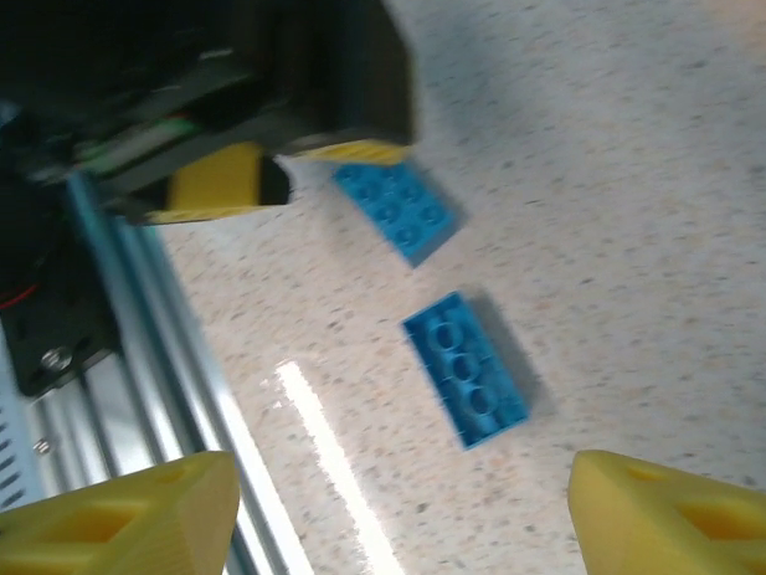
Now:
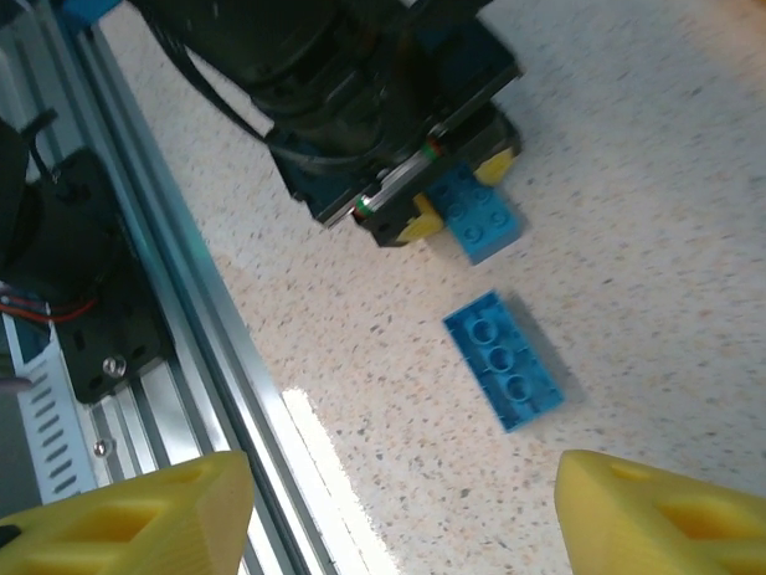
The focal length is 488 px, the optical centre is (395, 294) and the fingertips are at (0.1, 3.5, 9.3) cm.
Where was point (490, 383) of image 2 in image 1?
[451, 394]
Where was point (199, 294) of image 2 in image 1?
[152, 279]
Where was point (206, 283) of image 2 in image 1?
[159, 268]
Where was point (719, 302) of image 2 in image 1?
[708, 308]
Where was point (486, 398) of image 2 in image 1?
[447, 408]
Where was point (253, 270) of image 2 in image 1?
[206, 256]
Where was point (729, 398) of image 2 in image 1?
[711, 415]
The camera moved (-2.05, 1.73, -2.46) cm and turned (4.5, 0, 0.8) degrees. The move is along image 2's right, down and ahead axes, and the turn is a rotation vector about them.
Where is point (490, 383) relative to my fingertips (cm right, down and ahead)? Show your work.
In image 1: (451, 394)
Lens distortion: small
With the camera's turn undone = (451, 394) rotated by (-4.5, 0, -0.8) degrees = (454, 434)
Disparity in y = 434 - 383 = 51 px
Pixels from centre = 434 - 294 = 140 px
Depth = (focal length * move down - pixels from centre * move ahead) / disparity = (488 * 1.73 - 140 * (-2.46)) / 51 = (844.24 - (-344.4)) / 51 = 1188.64 / 51 = 23.3 cm
Right of the camera = (x - centre x) * depth / focal length = (490 - 395) * 23.3 / 488 = 4.5 cm
Down from the camera = (y - centre y) * depth / focal length = (383 - 294) * 23.3 / 488 = 4.2 cm
From the fingertips = (right, down, depth) - fingertips = (4.5, 4.2, 23.3) - (0.1, 3.5, 9.3) = (4.4, 0.7, 14.0) cm
Would closing now pinch that exact spot? no
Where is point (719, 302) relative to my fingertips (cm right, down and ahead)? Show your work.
In image 1: (708, 308)
Lens distortion: small
With the camera's turn undone = (708, 308) rotated by (-4.5, 0, -0.8) degrees = (710, 342)
Disparity in y = 342 - 302 = 40 px
Pixels from centre = 342 - 294 = 48 px
Depth = (focal length * move down - pixels from centre * move ahead) / disparity = (488 * 1.73 - 48 * (-2.46)) / 40 = (844.24 - (-118.08)) / 40 = 962.32 / 40 = 24.1 cm
Right of the camera: about 16.2 cm
Down from the camera: about 0.4 cm
From the fingertips = (right, down, depth) - fingertips = (16.2, 0.4, 24.1) - (0.1, 3.5, 9.3) = (16.1, -3.1, 14.8) cm
Would closing now pinch that exact spot? no
